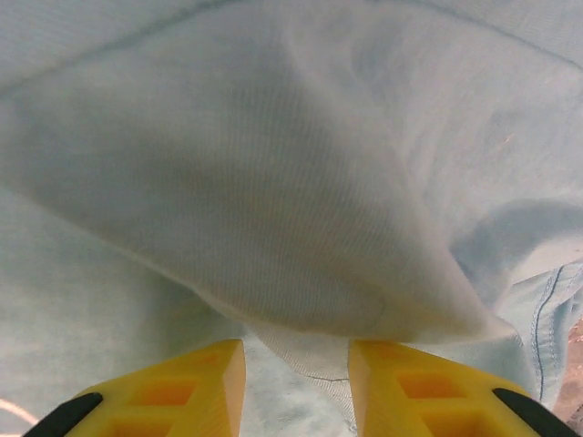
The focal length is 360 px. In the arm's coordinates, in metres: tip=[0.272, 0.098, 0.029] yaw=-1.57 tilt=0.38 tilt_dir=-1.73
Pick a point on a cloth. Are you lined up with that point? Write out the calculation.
Cloth: at (273, 182)
Going straight down, the gripper lands at: (286, 334)
Offset right in the image ≈ -0.001 m
Offset up in the image ≈ 0.046 m
Image right, in the arm's axes = (cos(yaw), sin(yaw)) = (cos(-1.57), sin(-1.57)) = (0.001, -1.000)
Image up, in the arm's axes = (-sin(yaw), cos(yaw)) = (1.000, 0.001)
Move = offset right · image right + offset up · image up = -0.001 · (0.001, -1.000) + 0.046 · (1.000, 0.001) = (0.046, 0.001) m
Target = tip + move = (0.272, 0.098) + (0.046, 0.001) = (0.318, 0.099) m
Distance to move = √(0.046² + 0.001²) = 0.046 m
Lined up (within 0.02 m)? 0.046 ≥ 0.02, so no
